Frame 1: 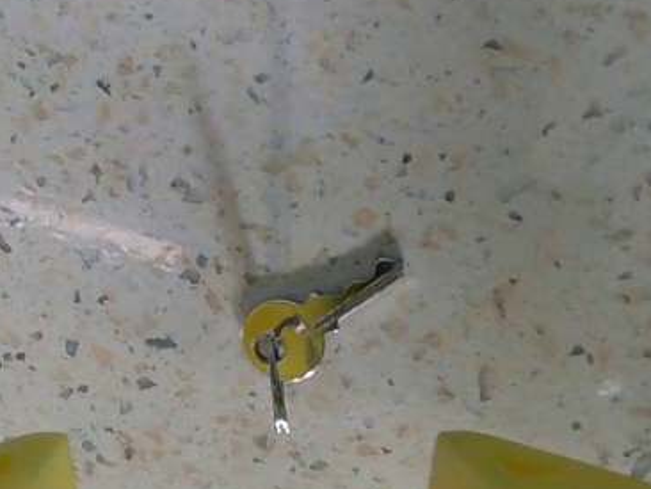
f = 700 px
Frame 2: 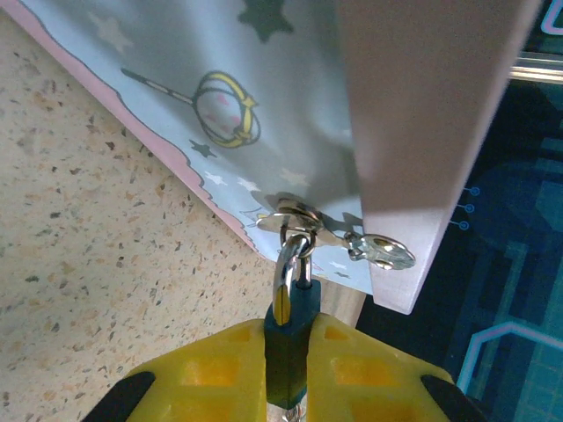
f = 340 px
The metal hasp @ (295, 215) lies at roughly 8 centimetres from the camera.
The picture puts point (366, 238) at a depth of 8 centimetres.
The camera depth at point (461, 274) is 67 centimetres.
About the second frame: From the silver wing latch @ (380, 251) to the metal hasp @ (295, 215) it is 2 centimetres.
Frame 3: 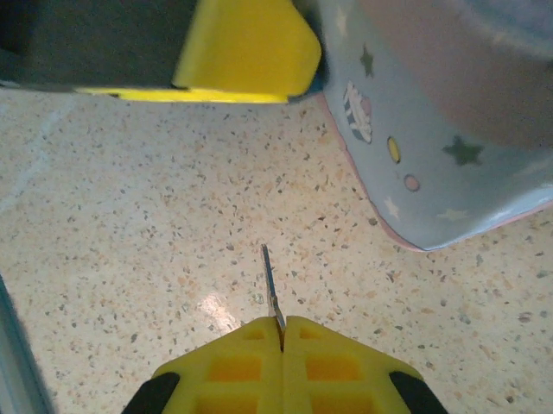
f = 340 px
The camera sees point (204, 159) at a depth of 19 centimetres.
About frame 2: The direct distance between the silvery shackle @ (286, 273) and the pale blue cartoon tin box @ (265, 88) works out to 5 centimetres.
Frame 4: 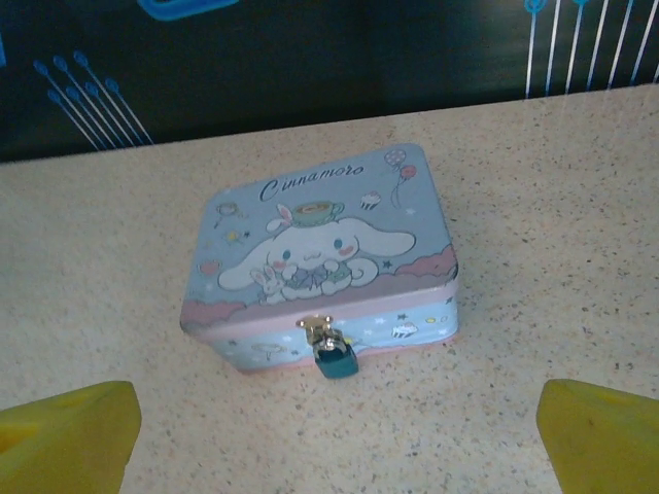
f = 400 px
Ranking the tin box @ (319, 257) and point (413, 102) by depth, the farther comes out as point (413, 102).
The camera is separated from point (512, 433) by 23 centimetres.
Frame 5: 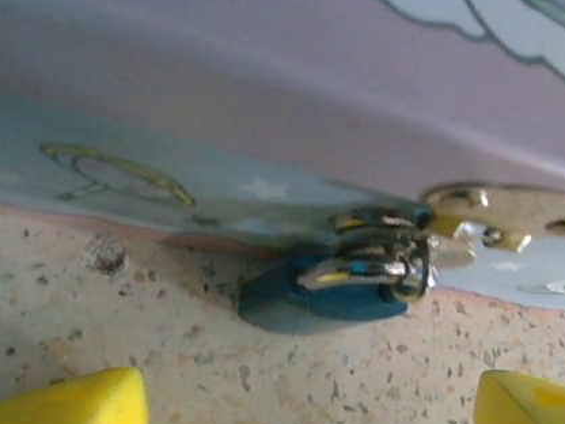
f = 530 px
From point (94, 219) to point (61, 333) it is 2 centimetres.
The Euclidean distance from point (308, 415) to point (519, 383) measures 4 centimetres.
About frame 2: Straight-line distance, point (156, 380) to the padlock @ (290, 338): 3 centimetres.
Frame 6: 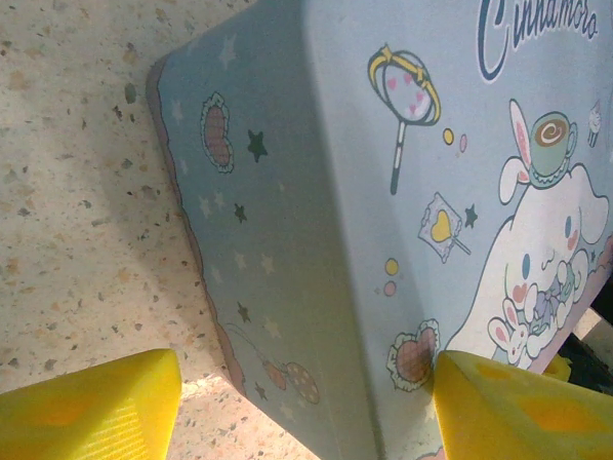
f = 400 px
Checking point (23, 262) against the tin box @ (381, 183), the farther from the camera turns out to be point (23, 262).
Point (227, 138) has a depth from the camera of 9 centimetres.
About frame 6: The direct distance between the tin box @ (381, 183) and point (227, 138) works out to 4 centimetres.
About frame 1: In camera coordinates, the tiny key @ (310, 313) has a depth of 11 centimetres.
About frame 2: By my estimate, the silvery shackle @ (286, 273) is 8 centimetres from the camera.
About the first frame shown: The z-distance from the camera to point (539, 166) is 10 centimetres.
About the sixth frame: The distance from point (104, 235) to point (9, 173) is 3 centimetres.
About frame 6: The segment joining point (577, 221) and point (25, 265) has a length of 18 centimetres.
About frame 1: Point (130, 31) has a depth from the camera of 11 centimetres.
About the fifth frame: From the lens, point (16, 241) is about 10 centimetres away.
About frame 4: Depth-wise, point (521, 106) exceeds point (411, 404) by 15 centimetres.
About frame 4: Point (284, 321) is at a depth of 24 centimetres.
